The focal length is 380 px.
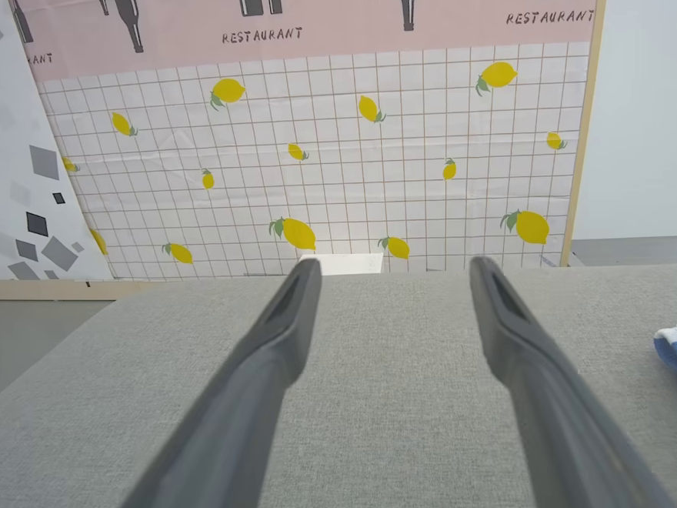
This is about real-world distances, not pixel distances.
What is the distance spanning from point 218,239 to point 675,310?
0.983 metres

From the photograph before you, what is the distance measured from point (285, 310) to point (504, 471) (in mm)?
203

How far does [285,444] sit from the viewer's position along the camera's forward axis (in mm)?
257

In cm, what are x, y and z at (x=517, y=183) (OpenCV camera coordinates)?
(42.5, -17.0, 84.8)

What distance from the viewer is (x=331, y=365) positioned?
0.315m

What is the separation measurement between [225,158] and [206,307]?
0.594 m

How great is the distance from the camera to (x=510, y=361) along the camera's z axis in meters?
0.079

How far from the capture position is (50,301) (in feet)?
4.257

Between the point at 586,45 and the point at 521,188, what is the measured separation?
324 mm

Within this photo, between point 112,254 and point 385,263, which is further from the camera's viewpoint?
point 112,254

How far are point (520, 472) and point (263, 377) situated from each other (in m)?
0.211

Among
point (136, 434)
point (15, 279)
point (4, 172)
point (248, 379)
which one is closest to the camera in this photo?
point (248, 379)

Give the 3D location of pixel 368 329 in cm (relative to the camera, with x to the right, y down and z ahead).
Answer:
(2.8, 7.0, 35.2)

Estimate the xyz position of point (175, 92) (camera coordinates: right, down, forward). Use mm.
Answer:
(-375, -373, 885)

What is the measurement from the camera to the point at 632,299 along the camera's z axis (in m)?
0.345

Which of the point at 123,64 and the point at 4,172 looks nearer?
the point at 123,64

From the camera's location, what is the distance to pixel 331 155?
0.893 m

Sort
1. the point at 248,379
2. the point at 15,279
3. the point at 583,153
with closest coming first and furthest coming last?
the point at 248,379, the point at 583,153, the point at 15,279

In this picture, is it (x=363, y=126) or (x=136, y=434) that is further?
(x=363, y=126)

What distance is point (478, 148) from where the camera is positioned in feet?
2.721

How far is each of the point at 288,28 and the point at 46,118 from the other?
0.656 m

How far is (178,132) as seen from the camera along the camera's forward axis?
928 millimetres

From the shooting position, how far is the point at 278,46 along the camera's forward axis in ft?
2.632
